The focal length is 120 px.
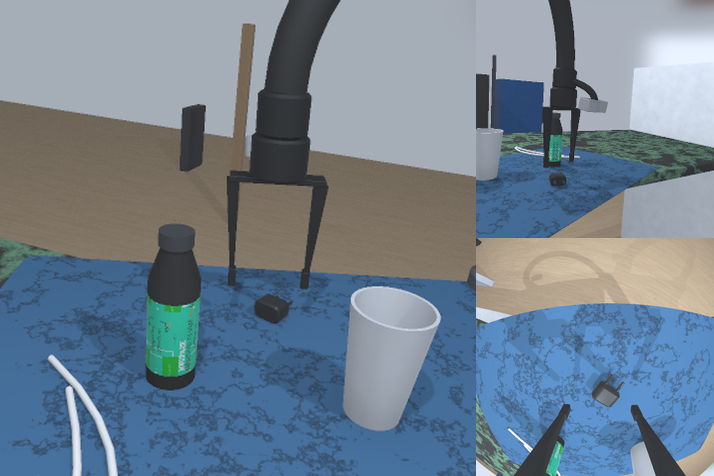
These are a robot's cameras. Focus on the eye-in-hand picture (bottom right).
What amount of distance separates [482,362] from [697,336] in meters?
0.416

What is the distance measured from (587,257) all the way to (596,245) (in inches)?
7.14

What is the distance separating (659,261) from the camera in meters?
0.765

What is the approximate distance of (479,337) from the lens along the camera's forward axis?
0.543 feet

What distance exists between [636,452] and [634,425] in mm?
63

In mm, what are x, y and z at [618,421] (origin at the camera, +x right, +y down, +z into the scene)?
(39, 109, 179)

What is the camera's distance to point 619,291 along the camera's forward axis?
32.67 inches

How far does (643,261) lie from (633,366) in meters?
1.118

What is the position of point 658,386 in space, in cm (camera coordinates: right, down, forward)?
(10.0, 4.7, 16.9)

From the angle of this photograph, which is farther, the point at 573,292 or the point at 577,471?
the point at 573,292

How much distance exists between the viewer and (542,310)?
0.158 m

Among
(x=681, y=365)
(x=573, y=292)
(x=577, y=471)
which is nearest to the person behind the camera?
(x=681, y=365)

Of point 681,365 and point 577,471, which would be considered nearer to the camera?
point 681,365

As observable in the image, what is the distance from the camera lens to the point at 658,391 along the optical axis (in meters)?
0.171

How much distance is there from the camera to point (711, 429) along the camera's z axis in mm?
1018

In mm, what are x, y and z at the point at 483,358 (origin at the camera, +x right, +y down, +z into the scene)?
(-225, 0, 171)

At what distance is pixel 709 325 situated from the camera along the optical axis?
0.152 metres

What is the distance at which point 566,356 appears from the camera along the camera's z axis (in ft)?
0.546

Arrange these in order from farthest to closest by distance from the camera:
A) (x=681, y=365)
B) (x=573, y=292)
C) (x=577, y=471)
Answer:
(x=573, y=292) > (x=577, y=471) > (x=681, y=365)

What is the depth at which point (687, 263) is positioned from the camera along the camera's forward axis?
740 mm

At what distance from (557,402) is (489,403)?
18.4 cm

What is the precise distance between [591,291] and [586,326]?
32.35 inches
